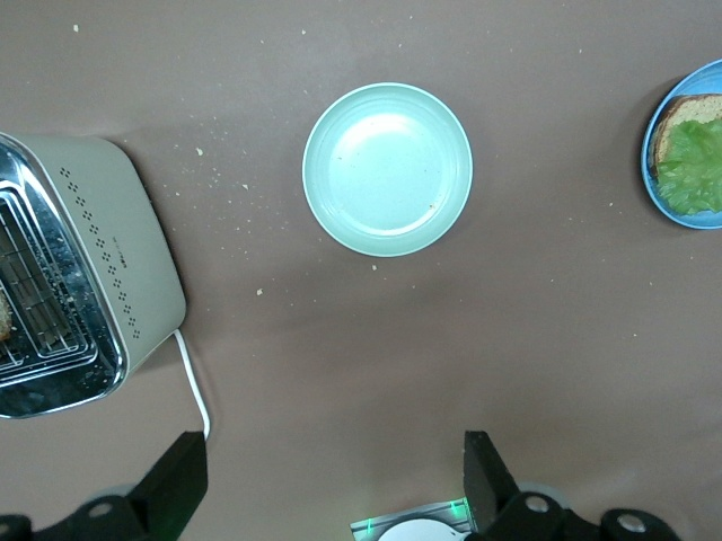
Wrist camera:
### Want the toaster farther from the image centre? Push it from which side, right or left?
right

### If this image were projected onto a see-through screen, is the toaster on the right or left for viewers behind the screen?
right

